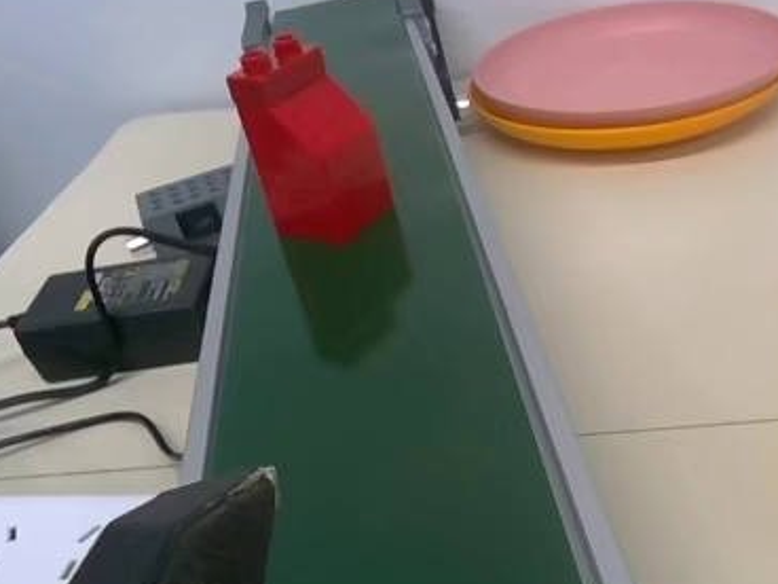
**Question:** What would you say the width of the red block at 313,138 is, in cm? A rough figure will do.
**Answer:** 4 cm

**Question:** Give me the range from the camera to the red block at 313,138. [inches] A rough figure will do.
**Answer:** 11 in

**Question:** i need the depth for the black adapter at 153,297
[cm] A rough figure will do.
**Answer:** 37 cm

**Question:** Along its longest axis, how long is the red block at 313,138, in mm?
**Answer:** 74 mm

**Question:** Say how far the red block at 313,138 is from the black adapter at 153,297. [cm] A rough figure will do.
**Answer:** 13 cm

